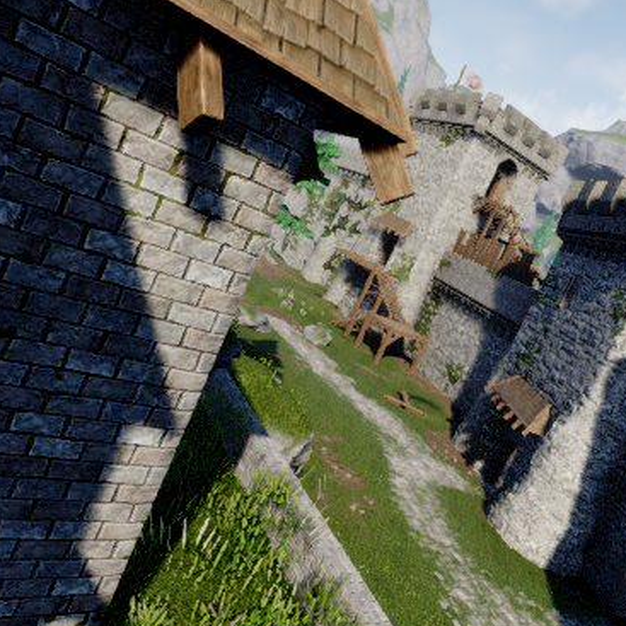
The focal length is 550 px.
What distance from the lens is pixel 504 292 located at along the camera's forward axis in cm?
3757

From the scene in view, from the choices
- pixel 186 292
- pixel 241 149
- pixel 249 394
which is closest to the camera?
pixel 241 149

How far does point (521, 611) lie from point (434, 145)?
38.6 metres

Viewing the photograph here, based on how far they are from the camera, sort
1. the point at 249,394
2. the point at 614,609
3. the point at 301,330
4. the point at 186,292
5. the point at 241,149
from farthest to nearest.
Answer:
the point at 301,330 > the point at 614,609 > the point at 249,394 > the point at 186,292 > the point at 241,149

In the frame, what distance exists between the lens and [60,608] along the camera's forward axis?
16.9 ft

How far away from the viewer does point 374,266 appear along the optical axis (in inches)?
1882

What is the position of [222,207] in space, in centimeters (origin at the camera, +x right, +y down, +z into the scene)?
(-71, -86, 434)

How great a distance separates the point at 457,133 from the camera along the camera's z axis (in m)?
45.8

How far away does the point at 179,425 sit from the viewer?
16.3 ft

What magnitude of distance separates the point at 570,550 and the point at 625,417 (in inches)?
239

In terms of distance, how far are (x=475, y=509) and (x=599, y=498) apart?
5436 mm

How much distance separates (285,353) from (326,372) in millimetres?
2911

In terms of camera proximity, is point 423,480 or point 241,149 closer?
point 241,149

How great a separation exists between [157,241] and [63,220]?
65 cm

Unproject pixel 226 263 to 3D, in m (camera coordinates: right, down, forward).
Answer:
(-0.70, -0.42, 4.54)

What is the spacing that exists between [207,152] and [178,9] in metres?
1.13

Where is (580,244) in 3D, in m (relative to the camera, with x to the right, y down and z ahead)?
(14.44, -3.71, 28.19)

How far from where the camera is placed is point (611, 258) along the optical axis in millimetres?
25155

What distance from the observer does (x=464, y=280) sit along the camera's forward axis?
140 feet

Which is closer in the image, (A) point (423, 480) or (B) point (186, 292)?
(B) point (186, 292)

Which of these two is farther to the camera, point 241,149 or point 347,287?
point 347,287

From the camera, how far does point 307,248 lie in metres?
67.9

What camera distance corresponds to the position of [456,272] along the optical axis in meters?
44.3
